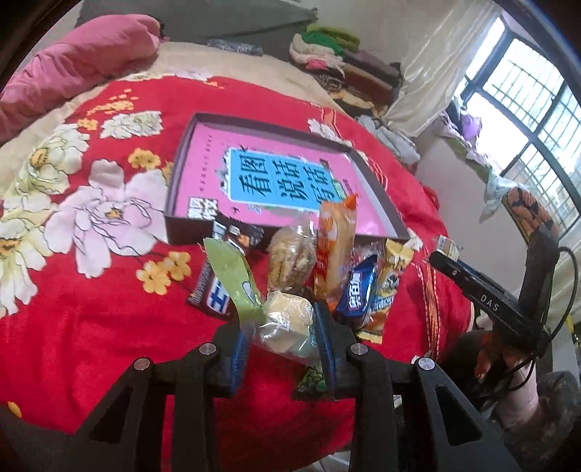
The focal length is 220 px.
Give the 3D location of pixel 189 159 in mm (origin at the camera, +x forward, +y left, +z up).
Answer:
(251, 123, 114)

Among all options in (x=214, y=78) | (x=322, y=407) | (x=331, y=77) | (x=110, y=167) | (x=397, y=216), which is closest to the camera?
(x=322, y=407)

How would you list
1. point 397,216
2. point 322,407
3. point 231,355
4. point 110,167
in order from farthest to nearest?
point 397,216 > point 110,167 > point 322,407 > point 231,355

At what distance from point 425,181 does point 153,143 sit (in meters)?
1.93

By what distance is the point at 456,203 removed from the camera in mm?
1321

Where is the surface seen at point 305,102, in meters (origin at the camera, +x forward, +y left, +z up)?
(0.605, -0.061, 0.467)

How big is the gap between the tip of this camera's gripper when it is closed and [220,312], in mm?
59

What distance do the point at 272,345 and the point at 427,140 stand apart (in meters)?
2.06

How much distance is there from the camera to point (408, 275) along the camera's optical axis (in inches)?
11.28

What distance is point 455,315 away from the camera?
0.30 m

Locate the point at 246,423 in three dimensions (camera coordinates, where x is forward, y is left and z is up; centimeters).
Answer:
(12.9, 2.9, -13.1)

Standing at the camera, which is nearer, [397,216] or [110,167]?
[110,167]

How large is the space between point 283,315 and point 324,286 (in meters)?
0.09

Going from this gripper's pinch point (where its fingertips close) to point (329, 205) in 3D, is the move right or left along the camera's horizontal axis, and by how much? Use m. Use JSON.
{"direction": "right", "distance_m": 0.038}

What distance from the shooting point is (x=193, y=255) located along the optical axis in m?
0.18

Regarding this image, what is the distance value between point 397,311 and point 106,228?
0.32m

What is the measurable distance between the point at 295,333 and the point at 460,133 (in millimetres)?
2423

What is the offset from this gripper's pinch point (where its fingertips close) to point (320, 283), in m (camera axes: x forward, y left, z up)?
(0.063, -0.030, 0.005)

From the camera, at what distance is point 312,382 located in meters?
0.16

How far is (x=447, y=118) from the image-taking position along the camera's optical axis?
137.1cm

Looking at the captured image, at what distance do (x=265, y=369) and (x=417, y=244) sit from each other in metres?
0.33

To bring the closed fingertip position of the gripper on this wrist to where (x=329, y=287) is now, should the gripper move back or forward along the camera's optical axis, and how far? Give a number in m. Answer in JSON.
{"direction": "forward", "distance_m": 0.054}

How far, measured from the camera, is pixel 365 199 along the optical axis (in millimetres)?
347

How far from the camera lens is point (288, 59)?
55.86 inches

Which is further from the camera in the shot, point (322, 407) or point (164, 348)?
point (322, 407)

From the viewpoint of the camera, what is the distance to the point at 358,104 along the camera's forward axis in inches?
57.20

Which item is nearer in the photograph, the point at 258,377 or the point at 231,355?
the point at 231,355
